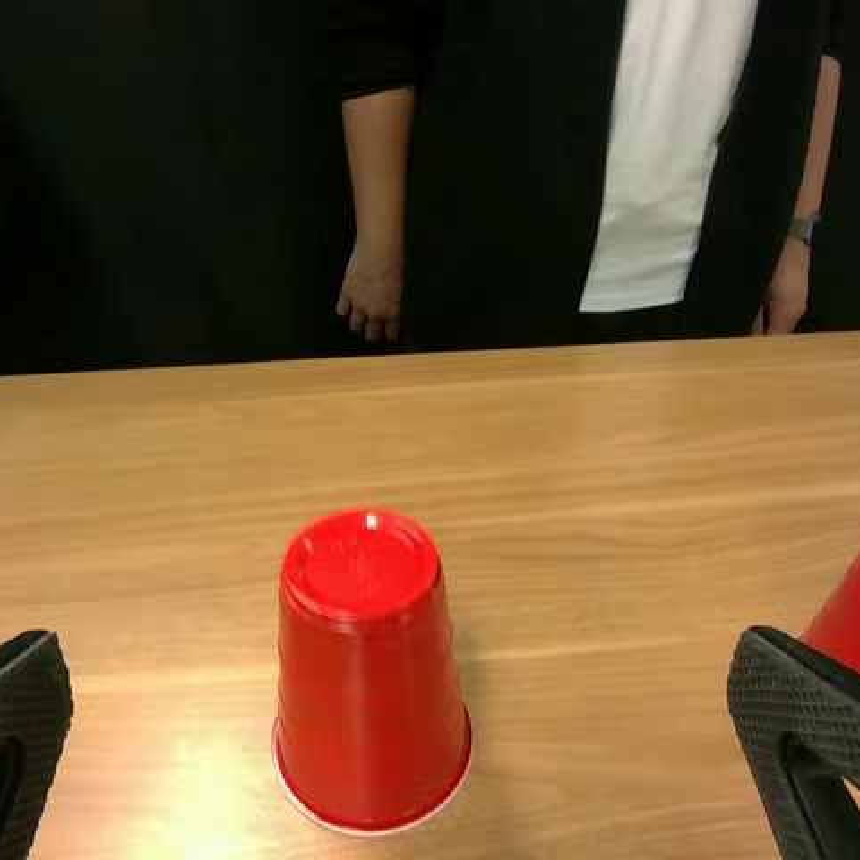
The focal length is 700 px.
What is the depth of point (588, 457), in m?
0.519
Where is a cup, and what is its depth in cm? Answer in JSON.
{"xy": [371, 730], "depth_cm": 27.3}
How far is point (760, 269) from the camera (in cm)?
71.3
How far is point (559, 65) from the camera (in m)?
0.609
